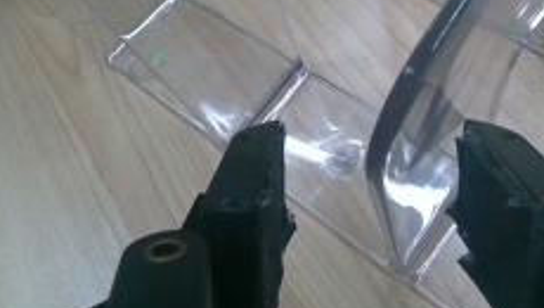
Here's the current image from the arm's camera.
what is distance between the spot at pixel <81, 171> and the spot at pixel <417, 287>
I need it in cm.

14.2 cm

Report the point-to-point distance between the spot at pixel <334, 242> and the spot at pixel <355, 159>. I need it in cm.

3.1 cm

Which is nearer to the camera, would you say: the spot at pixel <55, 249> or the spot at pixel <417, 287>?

the spot at pixel <417, 287>

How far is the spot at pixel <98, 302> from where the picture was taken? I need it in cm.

20.0 cm

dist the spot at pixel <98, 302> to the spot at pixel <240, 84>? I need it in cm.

9.9 cm

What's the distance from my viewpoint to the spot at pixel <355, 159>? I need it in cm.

19.0 cm

